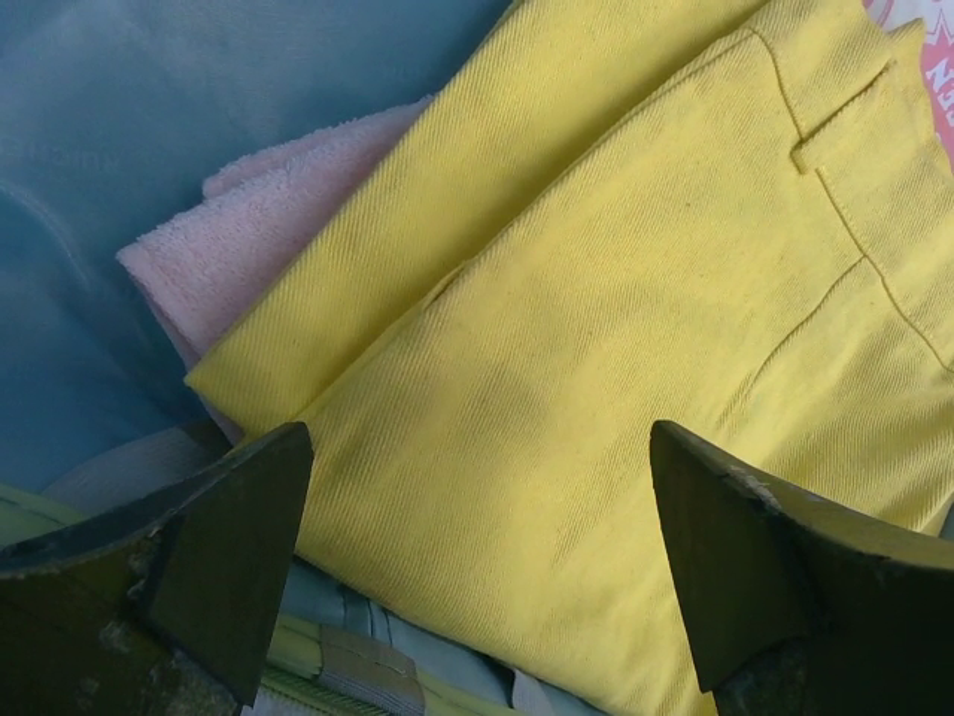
In a horizontally flipped, selfie-style version of this photo, is the pink cloth at x=203, y=267 on the right or left?

Right.

Suppose two grippers wait at opposite side edges of the image. Which one, right or left, has the longer reach to the yellow garment at x=734, y=272?

Left.

Measuring x from the photo's centre, increasing to the right, is the yellow garment at x=734, y=272's horizontal error positive or negative?

Positive.

